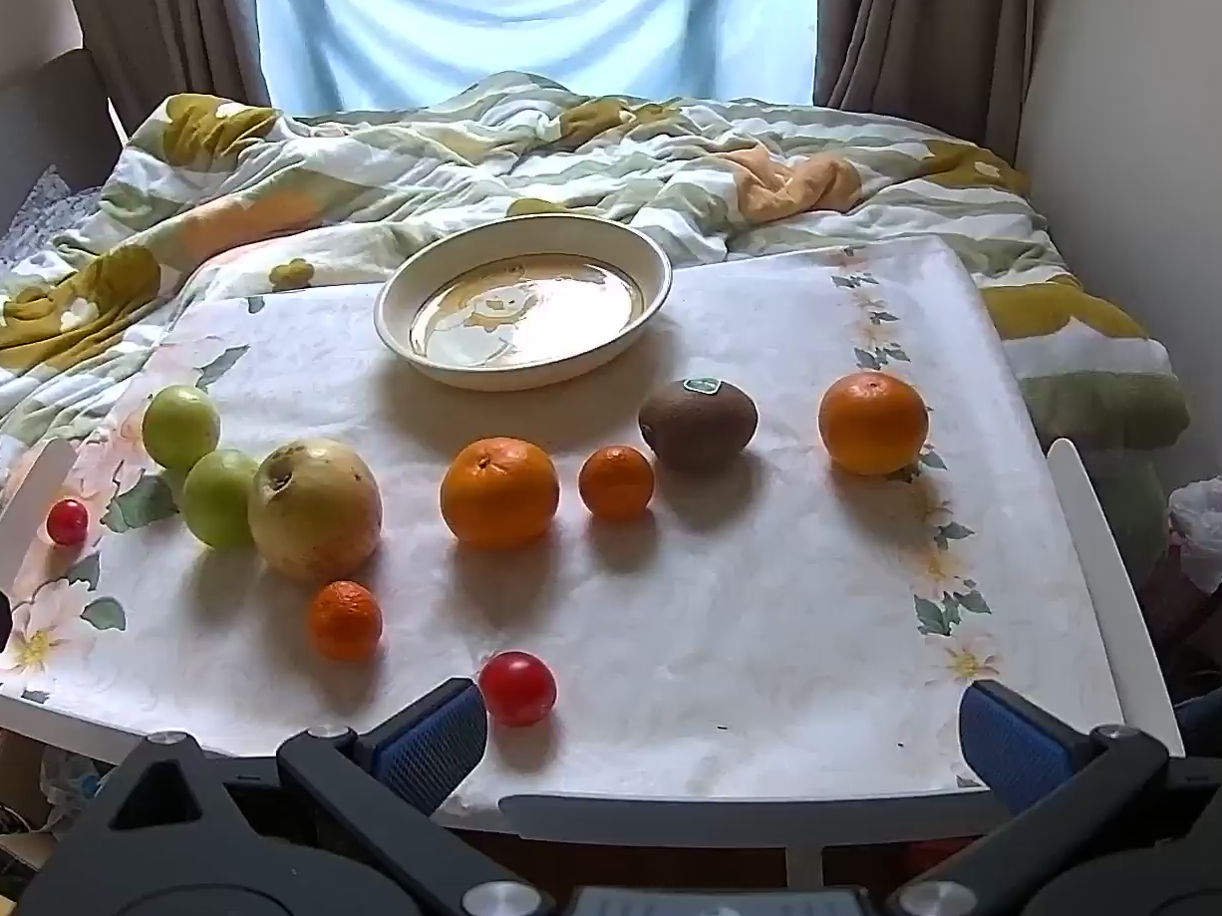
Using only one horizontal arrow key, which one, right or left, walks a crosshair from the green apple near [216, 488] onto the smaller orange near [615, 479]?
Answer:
right
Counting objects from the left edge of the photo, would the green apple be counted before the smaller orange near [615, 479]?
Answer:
yes
